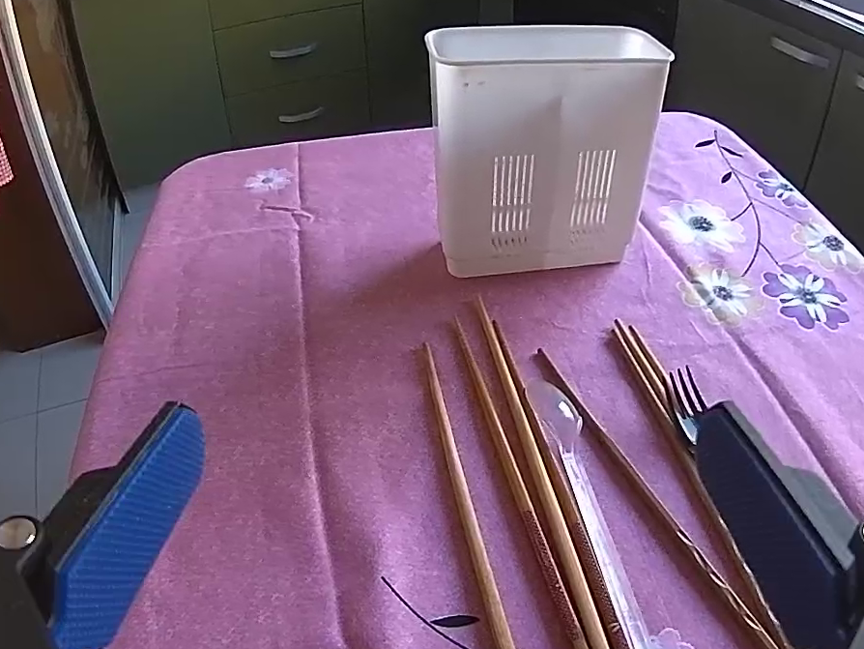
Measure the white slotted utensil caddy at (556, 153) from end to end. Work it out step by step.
Real size ~ 16.3 cm
Edge pixels: (548, 27), (564, 267)
Size in the image = sqrt((564 - 548)**2 + (267 - 27)**2) = 241 px
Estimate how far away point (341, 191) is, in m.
0.503
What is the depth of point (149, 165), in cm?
171.9
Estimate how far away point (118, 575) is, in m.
0.071
